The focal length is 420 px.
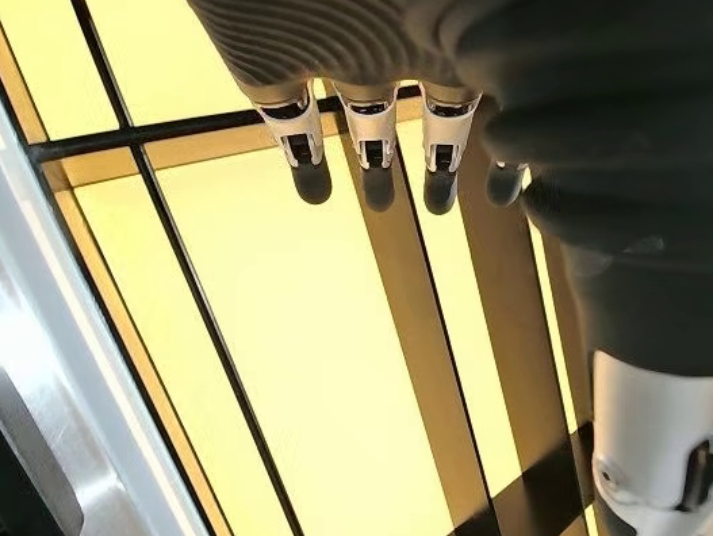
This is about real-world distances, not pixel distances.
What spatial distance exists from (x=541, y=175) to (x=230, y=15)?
0.06 meters

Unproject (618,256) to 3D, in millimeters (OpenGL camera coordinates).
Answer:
(37, 2, -57)

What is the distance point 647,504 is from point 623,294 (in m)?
0.04

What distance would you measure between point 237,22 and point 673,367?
9.1cm

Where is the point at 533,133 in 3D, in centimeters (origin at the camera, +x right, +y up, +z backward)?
(2.6, 1.9, -6.1)

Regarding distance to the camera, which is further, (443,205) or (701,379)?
(443,205)

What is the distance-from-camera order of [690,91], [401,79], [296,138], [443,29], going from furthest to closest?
[296,138]
[401,79]
[443,29]
[690,91]

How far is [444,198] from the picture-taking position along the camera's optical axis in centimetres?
19.0

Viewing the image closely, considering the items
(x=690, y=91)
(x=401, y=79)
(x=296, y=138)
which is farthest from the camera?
(x=296, y=138)

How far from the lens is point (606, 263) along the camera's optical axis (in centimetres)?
6.0

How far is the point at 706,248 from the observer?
5.0 cm

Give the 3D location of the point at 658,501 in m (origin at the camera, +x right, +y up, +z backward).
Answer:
(0.055, -0.043, -0.071)

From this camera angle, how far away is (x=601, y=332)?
66mm

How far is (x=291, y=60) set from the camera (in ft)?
0.29

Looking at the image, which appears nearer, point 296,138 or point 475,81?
point 475,81

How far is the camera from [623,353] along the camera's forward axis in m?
0.06

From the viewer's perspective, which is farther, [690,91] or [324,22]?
[324,22]

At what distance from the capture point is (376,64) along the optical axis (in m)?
0.09

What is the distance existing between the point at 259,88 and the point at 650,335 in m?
0.09

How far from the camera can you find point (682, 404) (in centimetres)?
6.0

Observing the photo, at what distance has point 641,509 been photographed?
0.238 feet

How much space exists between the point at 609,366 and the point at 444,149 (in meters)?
0.11
